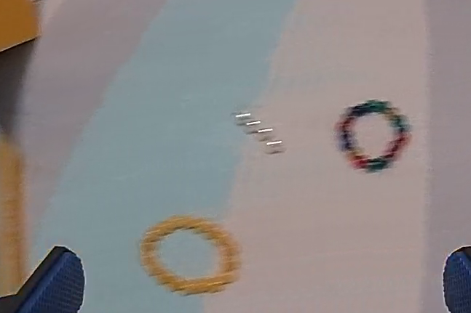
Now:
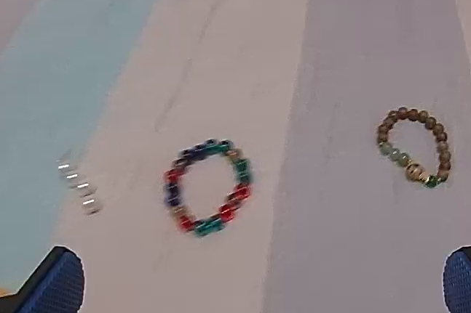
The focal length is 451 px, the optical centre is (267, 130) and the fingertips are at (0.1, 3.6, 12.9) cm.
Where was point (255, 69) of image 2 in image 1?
[395, 50]
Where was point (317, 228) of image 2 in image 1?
[459, 169]
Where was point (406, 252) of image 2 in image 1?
out of view
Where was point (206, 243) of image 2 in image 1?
[377, 177]
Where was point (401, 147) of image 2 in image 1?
out of view
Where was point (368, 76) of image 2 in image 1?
out of view
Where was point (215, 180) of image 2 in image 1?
[380, 130]
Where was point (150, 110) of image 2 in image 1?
[313, 75]
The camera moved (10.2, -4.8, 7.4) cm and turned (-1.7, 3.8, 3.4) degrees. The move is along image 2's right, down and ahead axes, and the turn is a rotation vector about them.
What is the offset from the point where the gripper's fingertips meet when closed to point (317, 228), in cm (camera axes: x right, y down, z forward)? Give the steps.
In image 1: (459, 169)
Lens distortion: too large to triangulate
Depth by eye ≈ 27.6 cm
Right of the camera = (x − centre x) × depth / focal length = (317 − 267) × 27.6 / 451 = 3.1 cm
Down from the camera = (y − centre y) × depth / focal length = (228 − 130) × 27.6 / 451 = 6.0 cm
Offset = (right, down, depth) − fingertips = (3.1, 6.0, 27.6) − (0.1, 3.6, 12.9) = (3.0, 2.4, 14.7) cm
Would the fingertips close on that exact spot? no
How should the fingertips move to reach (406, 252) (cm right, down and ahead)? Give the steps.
In image 1: out of view, so can't triangulate
Depth by eye ≈ 26.3 cm
Right of the camera ≈ 8.6 cm
Down from the camera ≈ 7.6 cm
Offset = (right, down, depth) − fingertips = (8.6, 7.6, 26.3) − (0.1, 3.6, 12.9) = (8.5, 4.0, 13.4) cm
Would the fingertips close on that exact spot? no
